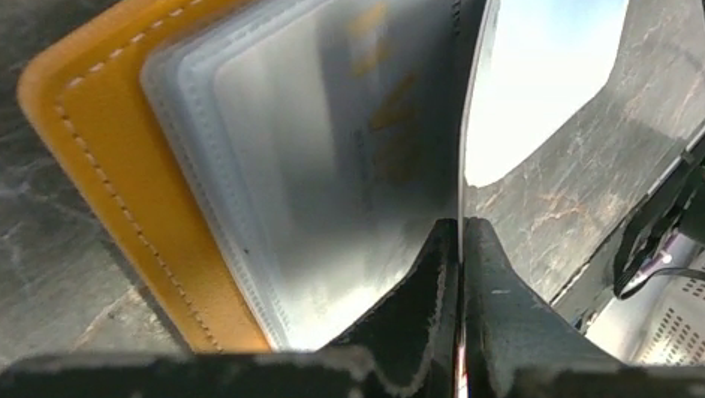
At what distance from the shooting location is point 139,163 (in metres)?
0.090

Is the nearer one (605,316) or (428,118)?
(428,118)

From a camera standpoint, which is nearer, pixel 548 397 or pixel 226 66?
pixel 548 397

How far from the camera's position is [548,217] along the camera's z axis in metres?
0.266

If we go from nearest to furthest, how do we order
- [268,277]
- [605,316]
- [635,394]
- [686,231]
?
[635,394], [268,277], [686,231], [605,316]

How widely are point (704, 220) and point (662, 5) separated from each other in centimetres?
26.4

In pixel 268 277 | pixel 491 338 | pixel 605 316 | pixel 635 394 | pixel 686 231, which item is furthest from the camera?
pixel 605 316

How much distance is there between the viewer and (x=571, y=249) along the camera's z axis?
0.323 m

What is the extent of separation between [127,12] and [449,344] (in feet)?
0.182

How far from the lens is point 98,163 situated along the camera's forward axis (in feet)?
0.281

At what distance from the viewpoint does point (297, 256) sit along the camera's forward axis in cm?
11.9

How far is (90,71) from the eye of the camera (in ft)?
0.259

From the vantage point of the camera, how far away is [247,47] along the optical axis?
85 millimetres

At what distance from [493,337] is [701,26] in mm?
281

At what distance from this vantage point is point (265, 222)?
0.107 metres

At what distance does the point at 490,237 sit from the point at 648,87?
201 millimetres

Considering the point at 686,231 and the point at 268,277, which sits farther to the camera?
the point at 686,231

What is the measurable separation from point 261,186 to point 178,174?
1.2 cm

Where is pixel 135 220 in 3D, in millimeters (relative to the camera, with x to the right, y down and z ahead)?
(-29, 3, 95)

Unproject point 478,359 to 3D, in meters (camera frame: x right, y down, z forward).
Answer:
(0.014, 0.018, 0.072)

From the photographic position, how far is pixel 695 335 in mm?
746

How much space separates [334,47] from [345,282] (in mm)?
57

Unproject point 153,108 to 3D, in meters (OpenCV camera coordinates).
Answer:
(-0.024, -0.012, 0.086)
